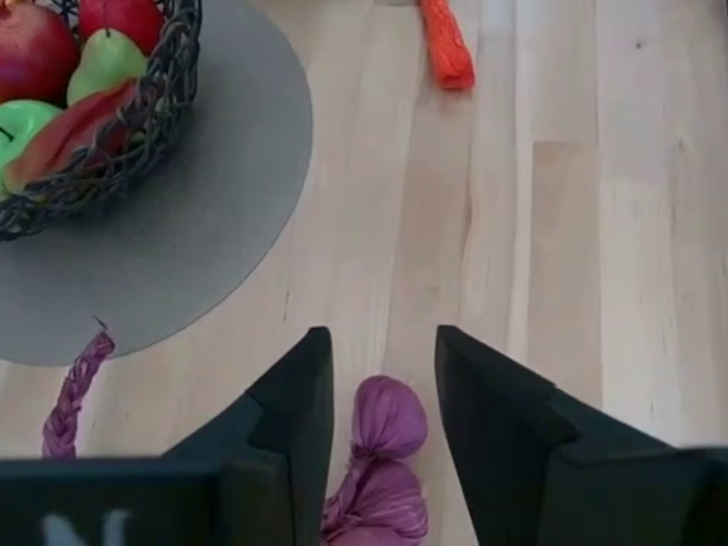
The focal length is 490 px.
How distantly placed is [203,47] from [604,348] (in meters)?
0.415

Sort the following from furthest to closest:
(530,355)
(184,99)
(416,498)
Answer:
(184,99) > (530,355) > (416,498)

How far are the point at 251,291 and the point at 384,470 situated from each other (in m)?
0.161

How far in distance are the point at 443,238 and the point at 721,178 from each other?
201mm

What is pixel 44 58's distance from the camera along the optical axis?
357 mm

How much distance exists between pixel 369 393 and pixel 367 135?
21.1cm

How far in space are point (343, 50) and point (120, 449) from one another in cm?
36.5

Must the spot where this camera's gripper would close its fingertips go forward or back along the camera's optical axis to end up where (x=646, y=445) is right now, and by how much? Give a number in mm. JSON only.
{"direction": "back", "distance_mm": 48}

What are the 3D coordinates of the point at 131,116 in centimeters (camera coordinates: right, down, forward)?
(-15.6, -10.5, 31.7)

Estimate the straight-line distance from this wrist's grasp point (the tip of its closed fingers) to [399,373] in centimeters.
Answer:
22.8

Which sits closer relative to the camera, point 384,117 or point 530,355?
point 530,355

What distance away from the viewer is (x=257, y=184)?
38.8 centimetres

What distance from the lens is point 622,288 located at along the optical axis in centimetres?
33.6

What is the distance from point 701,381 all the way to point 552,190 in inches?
6.19

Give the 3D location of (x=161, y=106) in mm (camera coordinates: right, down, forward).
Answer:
(-144, -118, 336)

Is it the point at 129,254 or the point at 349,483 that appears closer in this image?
the point at 349,483

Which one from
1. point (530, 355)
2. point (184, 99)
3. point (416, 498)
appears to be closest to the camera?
point (416, 498)

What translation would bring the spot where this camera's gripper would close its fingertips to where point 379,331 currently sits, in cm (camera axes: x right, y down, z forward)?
(0.5, 2.3, 23.2)

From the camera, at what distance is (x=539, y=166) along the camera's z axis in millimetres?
371

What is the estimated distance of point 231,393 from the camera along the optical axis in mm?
336

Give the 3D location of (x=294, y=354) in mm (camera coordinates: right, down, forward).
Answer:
(-13, 15, 90)

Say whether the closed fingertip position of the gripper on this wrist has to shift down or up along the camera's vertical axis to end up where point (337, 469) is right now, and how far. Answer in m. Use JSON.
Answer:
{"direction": "down", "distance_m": 0.108}

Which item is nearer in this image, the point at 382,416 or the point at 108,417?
the point at 382,416

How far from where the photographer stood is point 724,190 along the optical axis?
1.149ft

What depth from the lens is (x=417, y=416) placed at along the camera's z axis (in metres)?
0.284

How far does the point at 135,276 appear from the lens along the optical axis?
370 millimetres

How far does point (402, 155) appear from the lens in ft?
1.263
